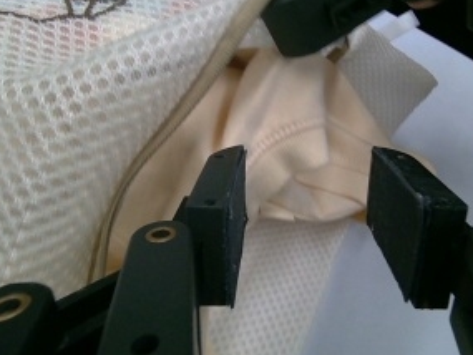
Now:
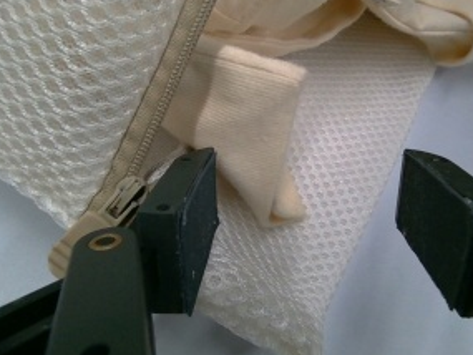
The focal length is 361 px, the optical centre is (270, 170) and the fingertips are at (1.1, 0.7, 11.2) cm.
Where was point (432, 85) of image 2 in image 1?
[347, 237]
